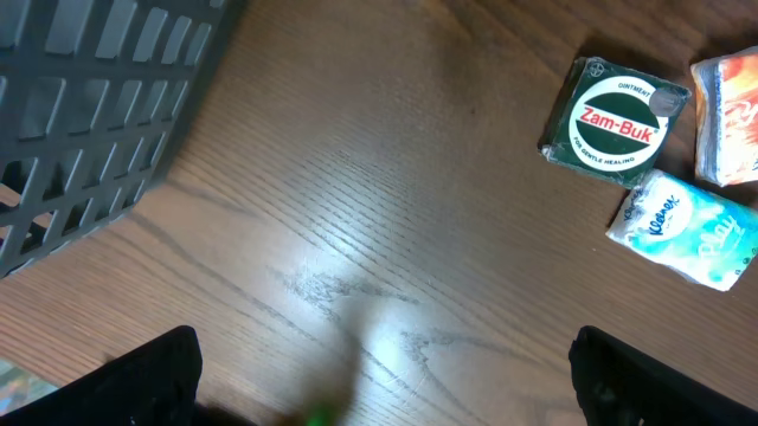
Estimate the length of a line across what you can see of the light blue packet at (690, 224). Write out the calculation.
Real size ≈ 5.0 cm
Edge pixels: (670, 267), (706, 192)
Apparent size = sqrt((706 - 670)^2 + (267 - 192)^2) = 83 px
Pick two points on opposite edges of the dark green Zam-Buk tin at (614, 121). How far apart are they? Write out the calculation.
Real size ≈ 6.3 cm
Edge pixels: (596, 176), (632, 70)
Apparent size = sqrt((632 - 596)^2 + (176 - 70)^2) = 112 px
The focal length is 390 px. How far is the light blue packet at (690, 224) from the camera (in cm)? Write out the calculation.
Depth = focal length * real size / apparent size = 390 * 5.0 / 83 = 23.5 cm
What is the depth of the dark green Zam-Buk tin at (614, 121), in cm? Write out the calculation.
Depth = focal length * real size / apparent size = 390 * 6.3 / 112 = 21.9 cm
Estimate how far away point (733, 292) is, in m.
0.27
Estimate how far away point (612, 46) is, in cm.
23.9
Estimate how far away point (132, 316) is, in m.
0.34
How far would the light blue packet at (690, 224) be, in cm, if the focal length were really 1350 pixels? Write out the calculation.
Depth = focal length * real size / apparent size = 1350 * 5.0 / 83 = 81.3 cm
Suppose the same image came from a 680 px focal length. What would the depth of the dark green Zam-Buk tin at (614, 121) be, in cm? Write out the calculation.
Depth = focal length * real size / apparent size = 680 * 6.3 / 112 = 38.2 cm
